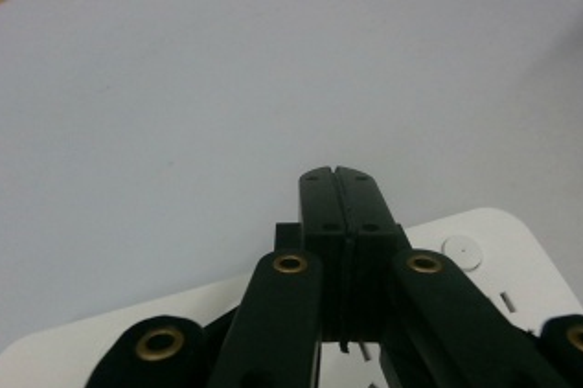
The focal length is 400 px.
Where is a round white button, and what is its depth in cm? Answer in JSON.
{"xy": [460, 249], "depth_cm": 15.5}
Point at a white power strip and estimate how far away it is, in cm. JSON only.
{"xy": [37, 374], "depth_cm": 13.5}
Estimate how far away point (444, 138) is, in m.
0.225
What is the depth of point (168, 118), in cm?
23.8
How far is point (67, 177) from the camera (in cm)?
21.7
